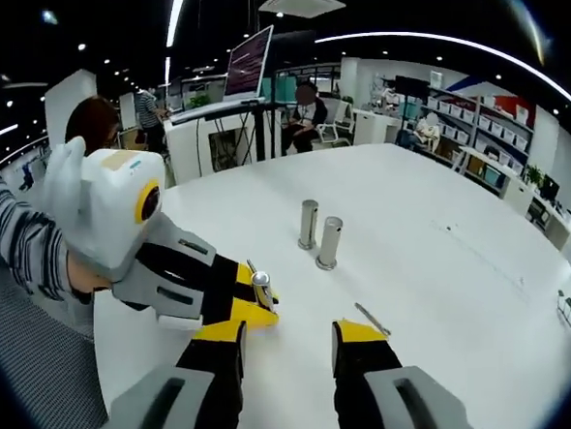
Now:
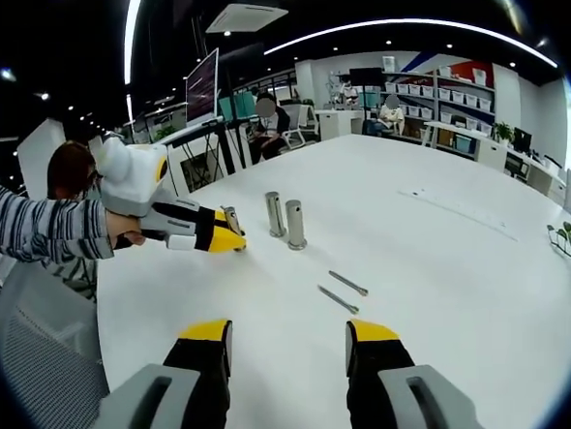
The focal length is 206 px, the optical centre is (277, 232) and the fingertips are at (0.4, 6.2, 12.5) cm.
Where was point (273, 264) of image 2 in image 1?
[296, 280]
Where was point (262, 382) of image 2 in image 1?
[270, 393]
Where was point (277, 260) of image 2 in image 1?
[301, 275]
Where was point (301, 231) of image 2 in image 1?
[333, 251]
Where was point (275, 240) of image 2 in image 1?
[302, 252]
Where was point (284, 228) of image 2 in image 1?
[314, 241]
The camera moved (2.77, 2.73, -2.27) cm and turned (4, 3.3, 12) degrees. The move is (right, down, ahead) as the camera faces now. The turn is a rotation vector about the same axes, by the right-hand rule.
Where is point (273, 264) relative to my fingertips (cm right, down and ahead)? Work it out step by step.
In image 1: (296, 280)
Lens distortion: small
With the camera's turn undone = (296, 280) rotated by (-4, -3.3, -12) degrees = (296, 291)
Parallax in y = 291 - 264 = 27 px
Pixels from centre = 291 - 232 = 59 px
Depth = (focal length * move down - pixels from centre * move ahead) / parallax = (206 * 2.73 - 59 * (-2.27)) / 27 = (562.38 - (-133.93)) / 27 = 696.31 / 27 = 25.8 cm
Right of the camera = (x - centre x) * depth / focal length = (273 - 277) * 25.8 / 206 = -0.5 cm
Down from the camera = (y - centre y) * depth / focal length = (264 - 232) * 25.8 / 206 = 4.0 cm
Offset = (right, down, depth) - fingertips = (-0.5, 4.0, 25.8) - (0.4, 6.2, 12.5) = (-0.9, -2.2, 13.3) cm
Would closing now pinch that exact spot? no
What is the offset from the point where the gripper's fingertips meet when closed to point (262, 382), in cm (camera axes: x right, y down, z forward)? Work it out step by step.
In image 1: (270, 393)
Lens distortion: too large to triangulate
Depth by eye ~ 13.8 cm
Right of the camera ~ -1.2 cm
Down from the camera ~ 12.5 cm
Offset = (right, down, depth) - fingertips = (-1.2, 12.5, 13.8) - (0.4, 6.2, 12.5) = (-1.6, 6.3, 1.3) cm
Would closing now pinch that exact spot? no
